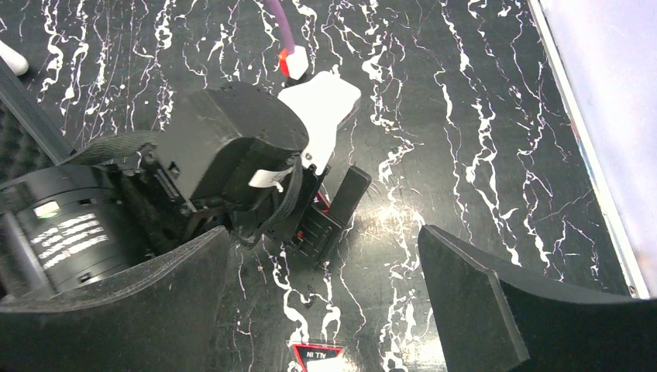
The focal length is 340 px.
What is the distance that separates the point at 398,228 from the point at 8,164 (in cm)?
45.3

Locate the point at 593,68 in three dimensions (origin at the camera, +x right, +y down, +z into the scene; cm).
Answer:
(34.2, -15.6, 42.9)

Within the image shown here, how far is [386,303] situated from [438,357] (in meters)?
0.080

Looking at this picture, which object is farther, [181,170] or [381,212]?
[381,212]

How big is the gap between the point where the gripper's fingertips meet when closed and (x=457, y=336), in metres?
0.067

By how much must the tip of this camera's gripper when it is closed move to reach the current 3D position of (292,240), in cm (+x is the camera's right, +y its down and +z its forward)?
(-3.2, 2.8, 16.1)

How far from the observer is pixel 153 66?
0.490 meters

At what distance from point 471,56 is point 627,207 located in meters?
0.270

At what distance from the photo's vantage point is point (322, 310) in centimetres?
38.8

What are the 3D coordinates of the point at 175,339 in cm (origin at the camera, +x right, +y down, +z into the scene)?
(-4.4, 4.2, 9.5)

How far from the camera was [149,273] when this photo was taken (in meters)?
0.090

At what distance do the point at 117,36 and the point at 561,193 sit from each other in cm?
66.1

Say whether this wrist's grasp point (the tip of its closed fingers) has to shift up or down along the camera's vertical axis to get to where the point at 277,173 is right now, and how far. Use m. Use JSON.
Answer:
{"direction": "up", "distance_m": 0.028}

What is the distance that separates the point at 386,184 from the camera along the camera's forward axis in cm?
42.2

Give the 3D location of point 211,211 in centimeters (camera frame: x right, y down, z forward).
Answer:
(-6.4, 1.2, 18.4)

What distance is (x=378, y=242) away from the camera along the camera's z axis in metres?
0.404

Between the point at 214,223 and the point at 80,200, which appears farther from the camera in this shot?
the point at 214,223

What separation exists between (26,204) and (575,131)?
0.533 meters

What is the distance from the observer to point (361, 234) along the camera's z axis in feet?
1.337

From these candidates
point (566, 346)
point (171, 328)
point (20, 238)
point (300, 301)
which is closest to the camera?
point (566, 346)

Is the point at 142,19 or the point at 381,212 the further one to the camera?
the point at 142,19

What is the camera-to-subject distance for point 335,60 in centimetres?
47.2

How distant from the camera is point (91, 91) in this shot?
0.486 metres

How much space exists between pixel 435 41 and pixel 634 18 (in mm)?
215

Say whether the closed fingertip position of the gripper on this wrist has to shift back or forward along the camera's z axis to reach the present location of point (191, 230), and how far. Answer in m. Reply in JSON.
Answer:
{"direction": "forward", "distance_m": 0.034}

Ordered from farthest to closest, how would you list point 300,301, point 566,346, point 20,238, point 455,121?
point 455,121, point 300,301, point 20,238, point 566,346

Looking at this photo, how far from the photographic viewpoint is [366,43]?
476mm
